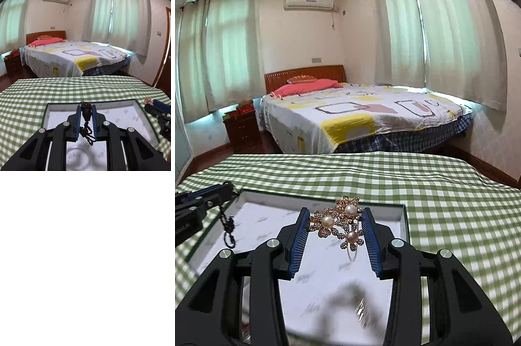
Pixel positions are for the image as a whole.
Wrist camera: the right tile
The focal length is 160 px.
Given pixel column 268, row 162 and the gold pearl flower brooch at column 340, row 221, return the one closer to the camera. gold pearl flower brooch at column 340, row 221
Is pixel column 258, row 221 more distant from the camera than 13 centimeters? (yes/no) Yes.
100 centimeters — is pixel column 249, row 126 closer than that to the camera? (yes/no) No.
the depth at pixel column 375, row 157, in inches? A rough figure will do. 19
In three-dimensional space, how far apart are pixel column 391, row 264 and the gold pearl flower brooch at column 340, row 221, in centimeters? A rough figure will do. 6
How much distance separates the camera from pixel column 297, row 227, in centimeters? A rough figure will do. 9
